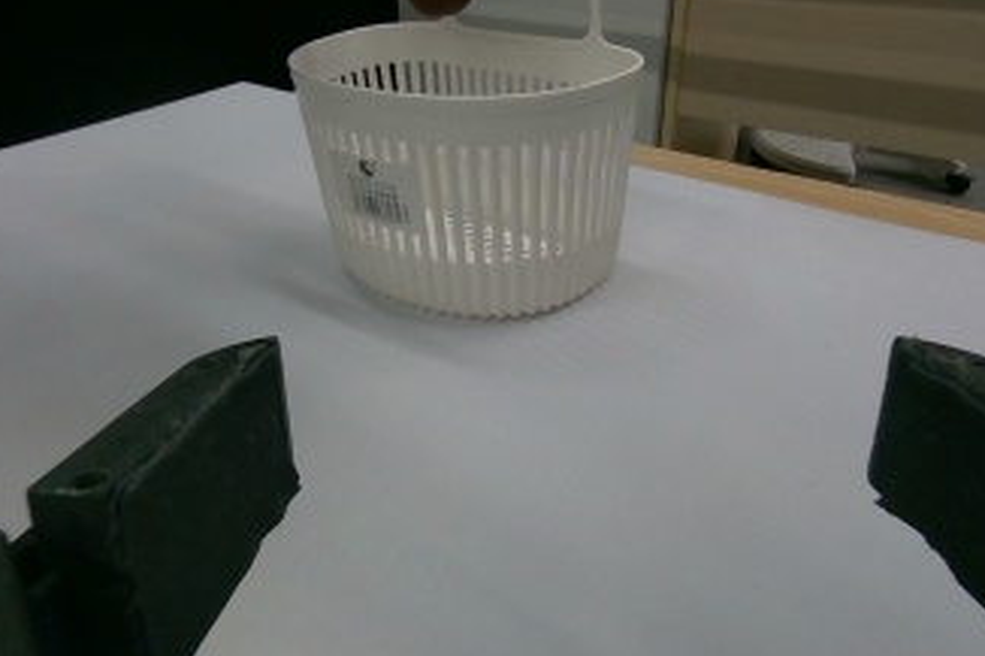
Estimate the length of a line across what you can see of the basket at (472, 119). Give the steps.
True span ≈ 14.1 cm
Edges: (328, 205), (635, 113)
Span in pixels = √((635 - 328)² + (205 - 113)²) = 320 px
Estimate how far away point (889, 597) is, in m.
0.182
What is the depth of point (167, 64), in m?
1.209
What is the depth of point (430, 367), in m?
0.270
